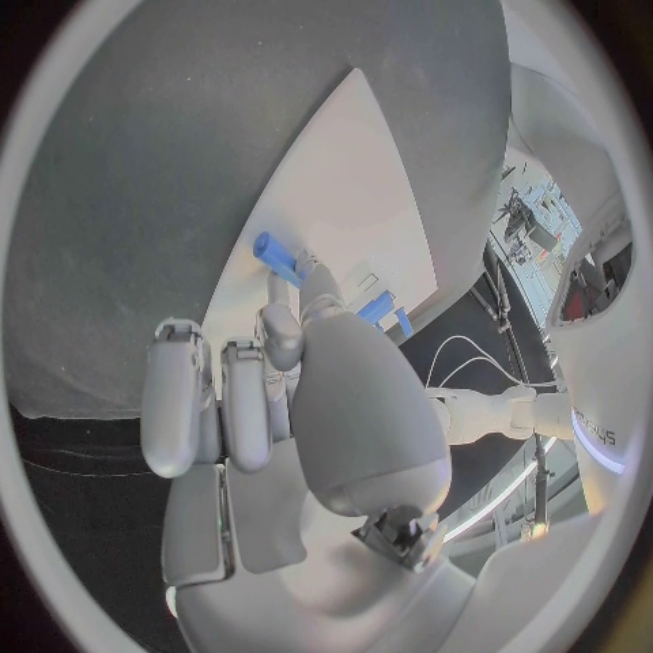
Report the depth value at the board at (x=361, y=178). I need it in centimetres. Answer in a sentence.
The board at (x=361, y=178) appears at a camera distance of 10.3 cm.

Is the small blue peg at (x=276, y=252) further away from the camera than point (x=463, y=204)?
No.

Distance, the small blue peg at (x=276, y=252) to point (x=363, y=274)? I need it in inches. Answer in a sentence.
The real-world distance between the small blue peg at (x=276, y=252) and point (x=363, y=274) is approximately 4.0 in.

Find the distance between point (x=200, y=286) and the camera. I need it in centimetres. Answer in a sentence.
Along the camera's viewing axis, point (x=200, y=286) is 11.5 cm out.

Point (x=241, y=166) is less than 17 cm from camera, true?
Yes.

